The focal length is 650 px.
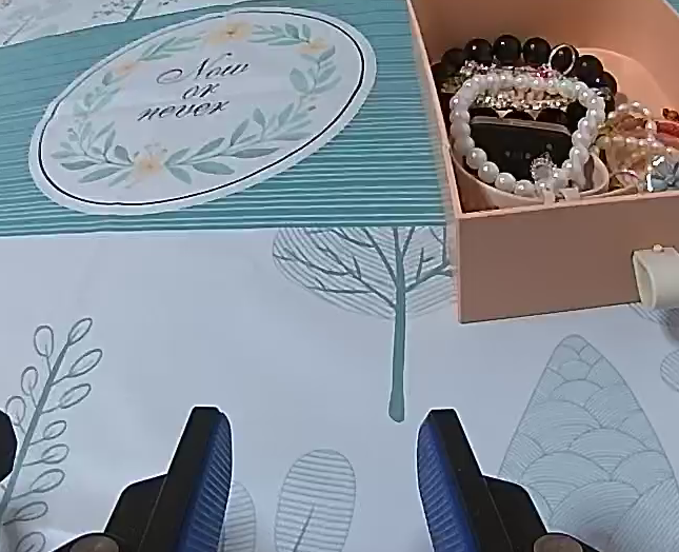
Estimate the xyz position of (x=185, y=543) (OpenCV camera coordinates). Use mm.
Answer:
(-21, 37, 82)

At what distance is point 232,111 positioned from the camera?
0.337 meters

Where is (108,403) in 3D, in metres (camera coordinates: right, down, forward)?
(-0.083, 0.047, 0.221)

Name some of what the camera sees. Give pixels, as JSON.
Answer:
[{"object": "white pearl bracelet", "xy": [516, 118]}, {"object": "black bead bracelet", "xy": [516, 50]}]

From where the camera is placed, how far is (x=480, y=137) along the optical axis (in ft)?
0.811

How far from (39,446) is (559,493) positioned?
17.8cm

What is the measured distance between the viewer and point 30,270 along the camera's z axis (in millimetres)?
276

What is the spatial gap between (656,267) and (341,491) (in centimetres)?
11.9

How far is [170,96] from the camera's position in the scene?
0.359 meters

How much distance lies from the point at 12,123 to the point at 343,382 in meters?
0.302

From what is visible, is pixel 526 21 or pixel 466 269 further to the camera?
pixel 526 21

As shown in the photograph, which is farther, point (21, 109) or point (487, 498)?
point (21, 109)

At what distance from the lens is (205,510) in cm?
9.8

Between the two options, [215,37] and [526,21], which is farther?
[215,37]

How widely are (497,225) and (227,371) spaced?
4.13 inches

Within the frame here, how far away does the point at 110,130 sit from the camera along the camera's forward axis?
345 mm

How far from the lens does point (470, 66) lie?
294 millimetres

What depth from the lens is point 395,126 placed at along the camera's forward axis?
0.997ft
